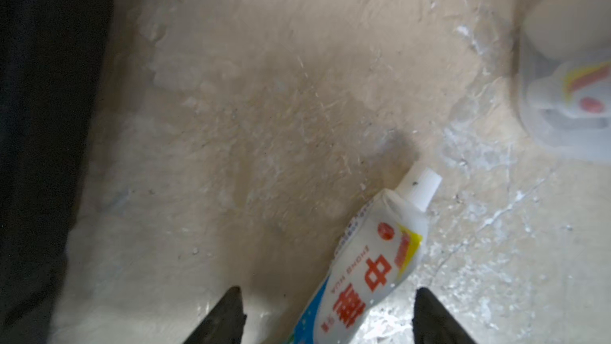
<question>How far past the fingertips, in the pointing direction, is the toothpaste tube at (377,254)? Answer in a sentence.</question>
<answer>For the fingertips to be even with the toothpaste tube at (377,254), the arm must advance 7 millimeters.</answer>
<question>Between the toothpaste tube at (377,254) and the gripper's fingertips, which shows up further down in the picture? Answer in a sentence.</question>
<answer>The gripper's fingertips are further down in the picture.</answer>
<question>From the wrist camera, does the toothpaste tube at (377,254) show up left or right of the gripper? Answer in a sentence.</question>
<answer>For alignment with the toothpaste tube at (377,254), the direction of travel is right.</answer>
